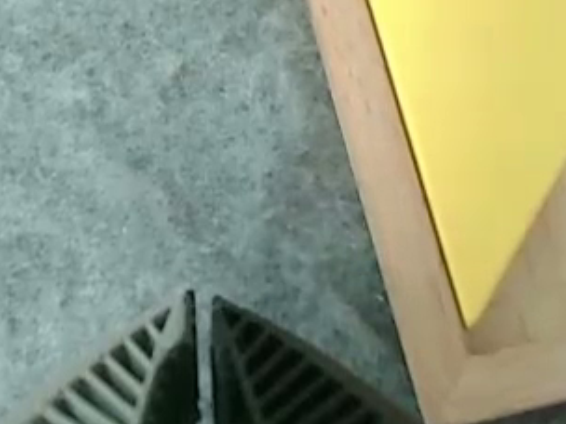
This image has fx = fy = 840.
the surface at (99, 339) camera range ... 14 cm
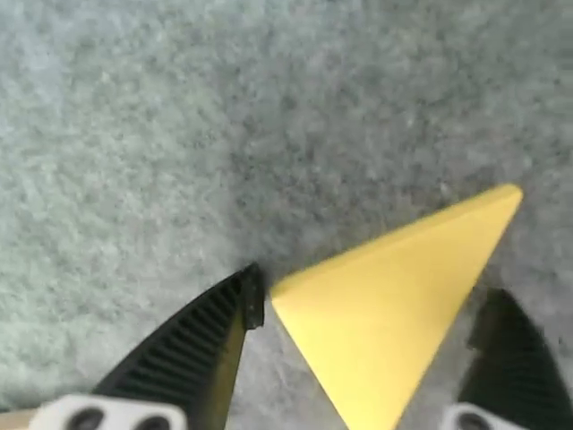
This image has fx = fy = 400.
the surface at (345, 327) camera range ... 12 cm
